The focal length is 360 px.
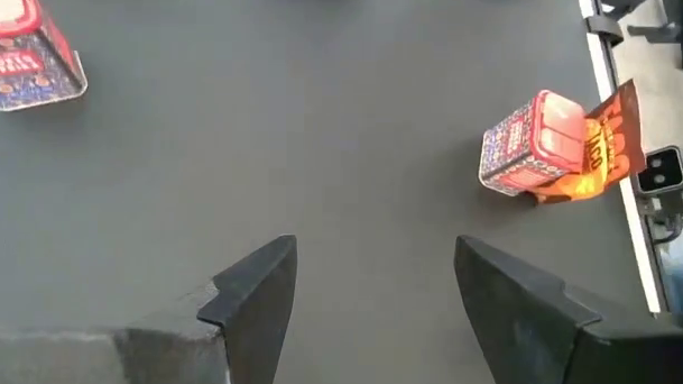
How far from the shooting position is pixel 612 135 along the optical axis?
0.29m

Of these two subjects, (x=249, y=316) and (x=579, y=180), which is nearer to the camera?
(x=249, y=316)

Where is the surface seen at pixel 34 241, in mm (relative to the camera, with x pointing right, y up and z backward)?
(-219, -36, -257)

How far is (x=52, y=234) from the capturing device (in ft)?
0.86

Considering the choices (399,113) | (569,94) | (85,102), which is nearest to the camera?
(85,102)

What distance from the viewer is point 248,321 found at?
6.6 cm

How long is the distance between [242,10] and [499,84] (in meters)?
0.29

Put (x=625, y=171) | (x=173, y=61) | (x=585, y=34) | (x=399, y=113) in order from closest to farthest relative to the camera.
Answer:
1. (x=625, y=171)
2. (x=173, y=61)
3. (x=399, y=113)
4. (x=585, y=34)

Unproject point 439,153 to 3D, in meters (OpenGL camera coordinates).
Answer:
(0.097, 0.039, -0.363)

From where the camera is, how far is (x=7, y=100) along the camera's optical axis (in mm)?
268

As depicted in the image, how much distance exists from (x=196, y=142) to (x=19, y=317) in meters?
0.17

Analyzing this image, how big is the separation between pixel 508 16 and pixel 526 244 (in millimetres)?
287

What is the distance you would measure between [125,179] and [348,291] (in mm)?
199

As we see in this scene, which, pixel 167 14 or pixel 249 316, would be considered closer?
pixel 249 316

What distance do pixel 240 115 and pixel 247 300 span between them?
28.2 cm

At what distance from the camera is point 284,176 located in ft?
1.04

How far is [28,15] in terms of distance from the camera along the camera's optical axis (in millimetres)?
221

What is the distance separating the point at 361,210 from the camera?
32.5 centimetres

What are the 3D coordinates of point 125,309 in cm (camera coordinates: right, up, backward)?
(-15.5, -8.4, -25.8)

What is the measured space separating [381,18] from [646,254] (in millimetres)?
386

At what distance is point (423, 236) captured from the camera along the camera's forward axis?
1.089 ft

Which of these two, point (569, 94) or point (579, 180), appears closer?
point (579, 180)

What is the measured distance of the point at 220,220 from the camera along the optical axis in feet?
0.96
